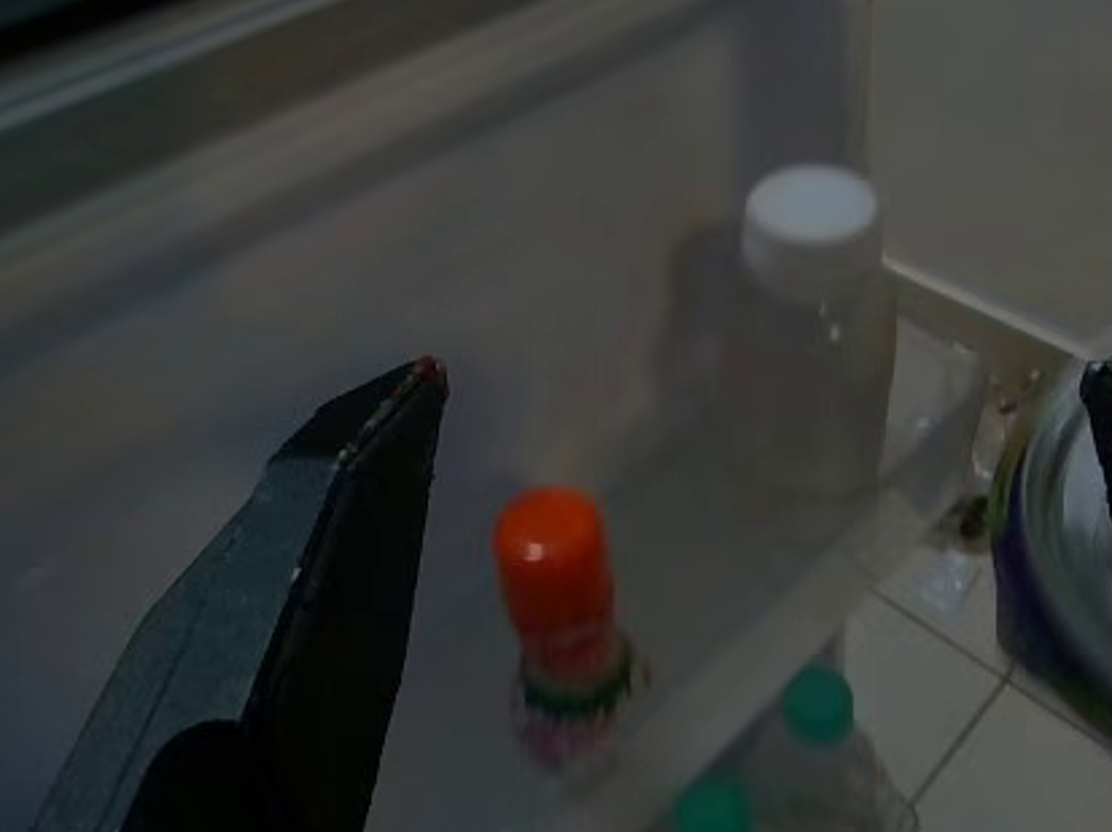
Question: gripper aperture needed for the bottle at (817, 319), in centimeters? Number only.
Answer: 4.6

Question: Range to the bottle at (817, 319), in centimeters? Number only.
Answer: 29.9

